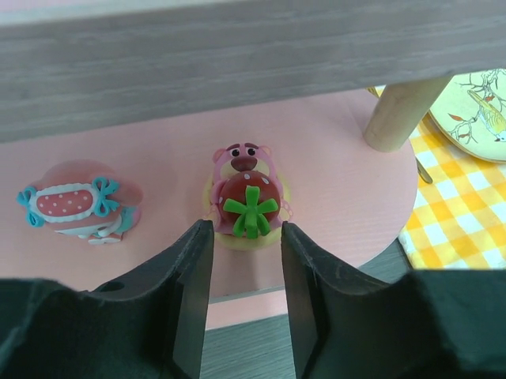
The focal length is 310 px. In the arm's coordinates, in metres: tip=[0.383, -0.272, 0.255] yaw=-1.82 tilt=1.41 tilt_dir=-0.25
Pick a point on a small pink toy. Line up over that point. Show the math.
Small pink toy: pixel (80, 199)
Going straight down, the gripper lands at: (246, 229)
Error right in the picture ~ -0.078 m
Error up in the picture ~ 0.011 m
Picture right, in the arm's axes = (cos(yaw), sin(yaw)) = (cos(-1.82), sin(-1.82)) = (-0.247, -0.969)
Picture up, in the arm's axes = (-sin(yaw), cos(yaw)) = (0.969, -0.247)
Move = error right * picture right + error up * picture up = -0.078 * (-0.247, -0.969) + 0.011 * (0.969, -0.247) = (0.030, 0.073) m
New position = tip + move = (0.383, -0.272) + (0.030, 0.073) = (0.413, -0.199) m
Length of the move = sqrt(0.030**2 + 0.073**2) = 0.079 m
Lined up to begin with (within 0.02 m)? 0.079 >= 0.02, so no
